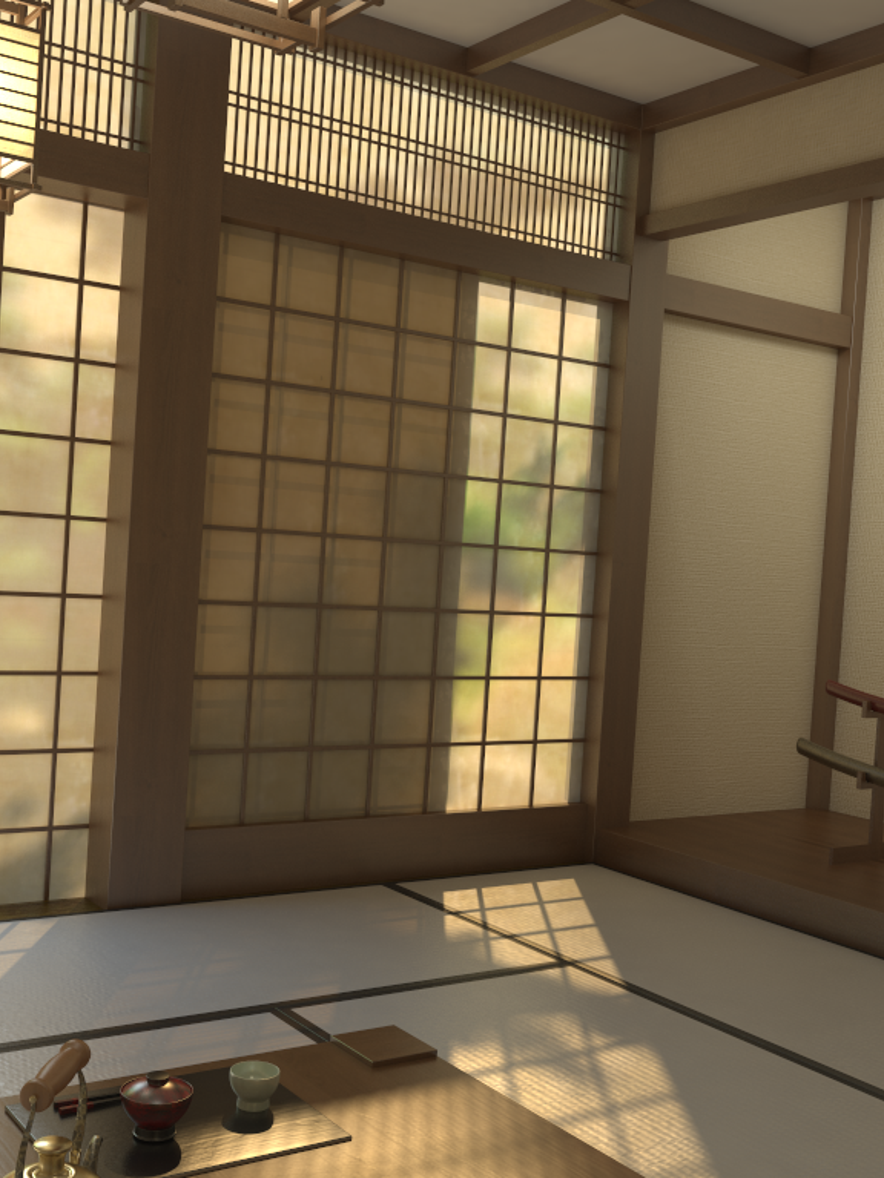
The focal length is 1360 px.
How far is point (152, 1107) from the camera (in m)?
1.837
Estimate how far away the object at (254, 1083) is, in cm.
199.7
